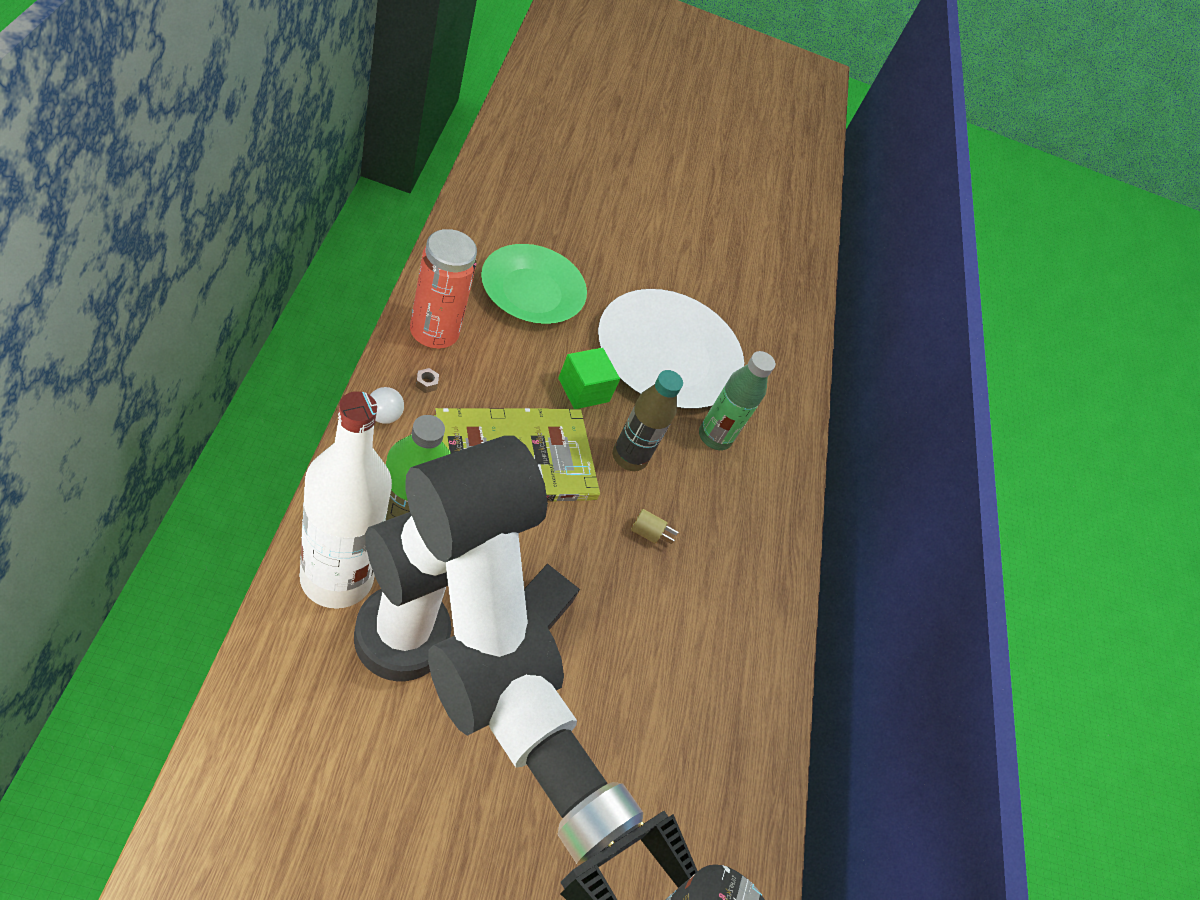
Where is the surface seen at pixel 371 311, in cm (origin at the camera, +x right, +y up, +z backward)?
(-51.2, 31.0, -215.4)

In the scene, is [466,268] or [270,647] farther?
[466,268]

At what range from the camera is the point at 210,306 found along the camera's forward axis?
162.2 centimetres

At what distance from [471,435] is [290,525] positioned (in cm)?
23.4

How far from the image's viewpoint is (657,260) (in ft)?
4.72

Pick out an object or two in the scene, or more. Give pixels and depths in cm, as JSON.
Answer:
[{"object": "plug", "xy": [652, 527], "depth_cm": 112.9}, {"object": "nut", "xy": [426, 385], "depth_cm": 117.2}]

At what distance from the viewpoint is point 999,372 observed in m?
2.64

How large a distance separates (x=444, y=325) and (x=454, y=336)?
0.111 feet

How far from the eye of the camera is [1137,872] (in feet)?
6.18

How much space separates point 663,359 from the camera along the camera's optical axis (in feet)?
4.33

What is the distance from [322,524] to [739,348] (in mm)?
692

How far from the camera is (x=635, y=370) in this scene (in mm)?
1290

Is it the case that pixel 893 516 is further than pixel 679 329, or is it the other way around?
pixel 679 329

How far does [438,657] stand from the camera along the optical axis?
72.3 centimetres

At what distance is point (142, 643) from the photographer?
1.61 meters

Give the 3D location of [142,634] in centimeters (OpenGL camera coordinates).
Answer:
(-77.2, -31.1, -162.1)

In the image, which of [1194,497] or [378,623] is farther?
[1194,497]

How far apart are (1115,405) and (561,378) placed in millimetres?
2090
